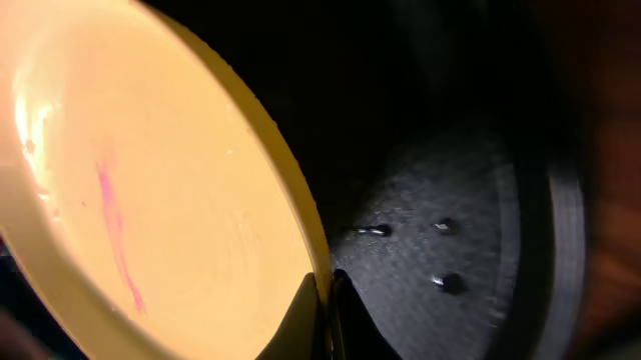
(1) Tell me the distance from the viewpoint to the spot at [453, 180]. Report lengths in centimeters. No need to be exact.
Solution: 12 cm
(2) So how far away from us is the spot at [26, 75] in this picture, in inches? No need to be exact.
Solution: 5 in
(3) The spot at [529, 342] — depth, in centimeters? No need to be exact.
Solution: 14 cm
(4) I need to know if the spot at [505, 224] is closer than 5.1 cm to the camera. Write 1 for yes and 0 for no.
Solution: 0
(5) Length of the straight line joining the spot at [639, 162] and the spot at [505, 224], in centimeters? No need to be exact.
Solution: 4 cm
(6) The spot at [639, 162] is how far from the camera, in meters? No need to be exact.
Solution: 0.10 m
